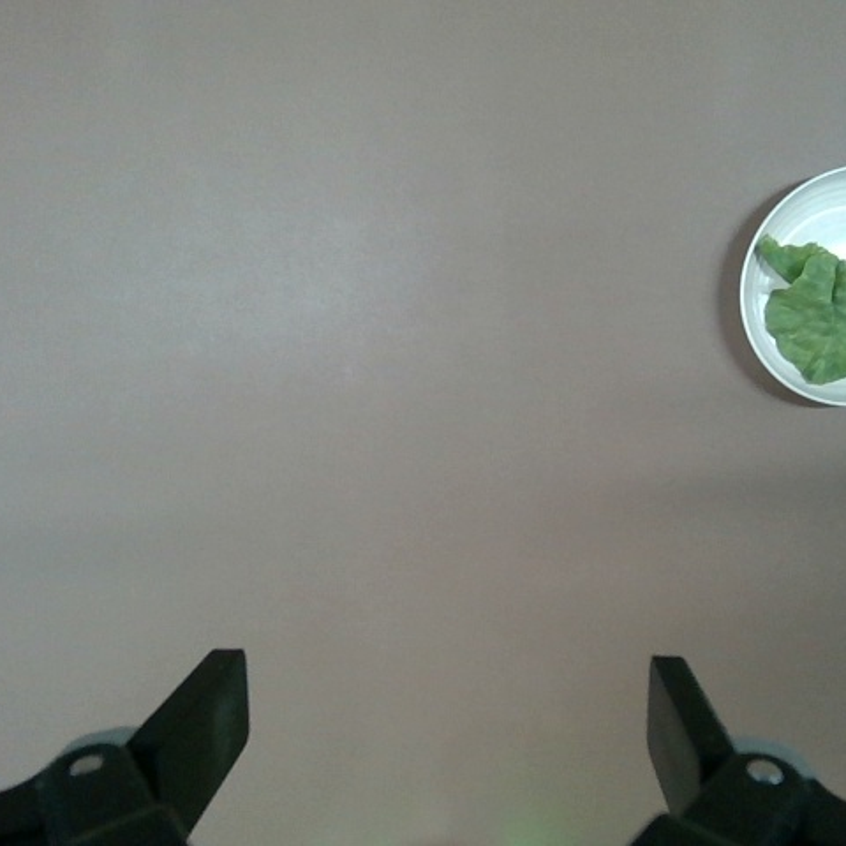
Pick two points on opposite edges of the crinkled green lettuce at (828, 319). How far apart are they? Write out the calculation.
Real span ≈ 11.2 cm
Endpoints: (820, 248), (835, 379)
Apparent span = √((835 − 820)² + (379 − 248)²) = 132 px
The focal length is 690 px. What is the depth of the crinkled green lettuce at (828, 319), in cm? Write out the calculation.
Depth = focal length × real span ÷ apparent span = 690 × 11.2 ÷ 132 = 58.5 cm
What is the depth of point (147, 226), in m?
0.61
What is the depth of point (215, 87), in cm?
58.6
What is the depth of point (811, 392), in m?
0.58
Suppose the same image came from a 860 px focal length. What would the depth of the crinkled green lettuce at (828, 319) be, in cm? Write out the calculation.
Depth = focal length × real span ÷ apparent span = 860 × 11.2 ÷ 132 = 73.0 cm
